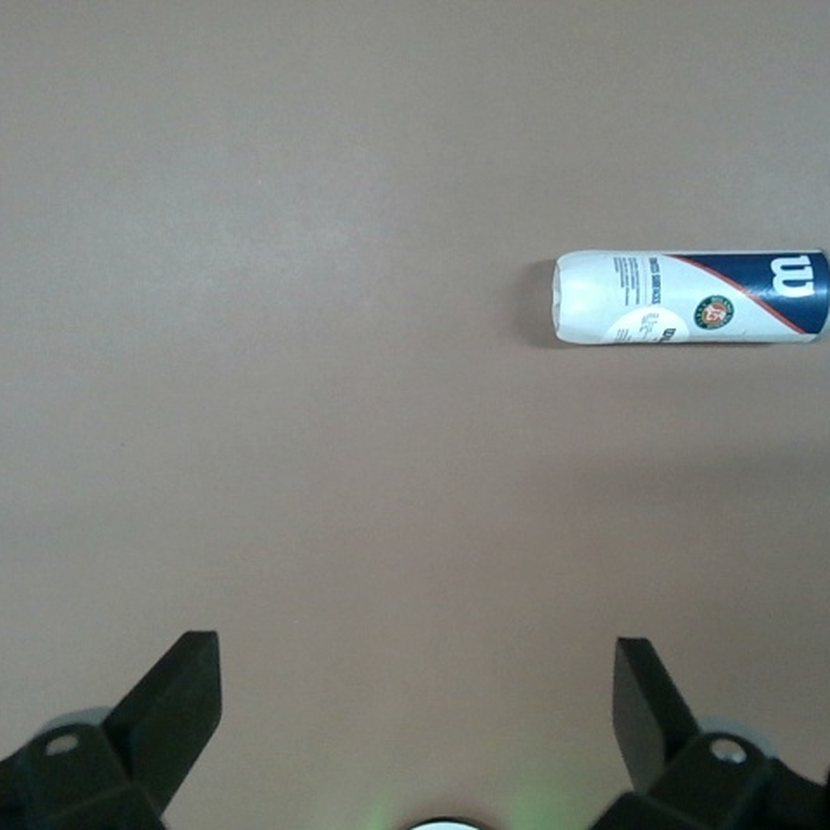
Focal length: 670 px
**Am I, at my fingertips, closer than 20 cm to the can seen at <614, 294>? Yes or no?**
No

